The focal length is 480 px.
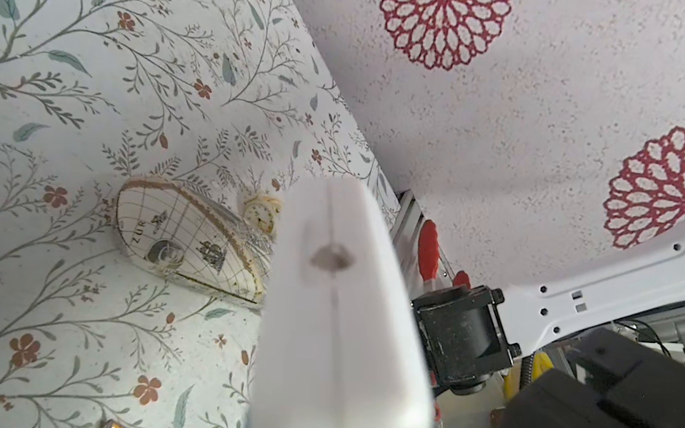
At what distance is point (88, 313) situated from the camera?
0.283 metres

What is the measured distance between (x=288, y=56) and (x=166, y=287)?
0.342m

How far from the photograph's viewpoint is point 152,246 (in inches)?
11.77

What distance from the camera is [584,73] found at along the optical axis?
0.622 meters

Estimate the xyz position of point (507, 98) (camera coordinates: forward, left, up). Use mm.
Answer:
(665, -223, 145)

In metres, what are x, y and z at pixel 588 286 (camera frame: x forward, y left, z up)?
(0.405, -0.210, -0.060)

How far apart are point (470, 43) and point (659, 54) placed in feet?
0.732

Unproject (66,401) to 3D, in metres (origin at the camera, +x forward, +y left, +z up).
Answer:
(0.255, 0.150, -0.096)

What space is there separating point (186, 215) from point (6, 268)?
0.338ft

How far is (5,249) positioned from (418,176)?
579 mm

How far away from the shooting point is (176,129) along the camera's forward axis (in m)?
0.395

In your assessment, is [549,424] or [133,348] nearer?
[549,424]

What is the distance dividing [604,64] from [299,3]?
41.1cm

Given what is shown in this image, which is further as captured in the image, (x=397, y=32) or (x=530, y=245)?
(x=530, y=245)

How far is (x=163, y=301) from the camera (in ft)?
1.073

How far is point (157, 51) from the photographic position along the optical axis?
40.9 centimetres

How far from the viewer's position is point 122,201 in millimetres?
301

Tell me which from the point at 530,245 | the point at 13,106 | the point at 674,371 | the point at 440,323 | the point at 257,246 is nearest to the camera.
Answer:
the point at 674,371

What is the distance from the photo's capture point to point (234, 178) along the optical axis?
1.423ft

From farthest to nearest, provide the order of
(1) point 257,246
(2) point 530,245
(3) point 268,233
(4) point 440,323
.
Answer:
(2) point 530,245 > (4) point 440,323 > (3) point 268,233 > (1) point 257,246

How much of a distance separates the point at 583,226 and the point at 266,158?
19.13 inches

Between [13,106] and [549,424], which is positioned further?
[13,106]

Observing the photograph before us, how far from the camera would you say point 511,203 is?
2.370 ft
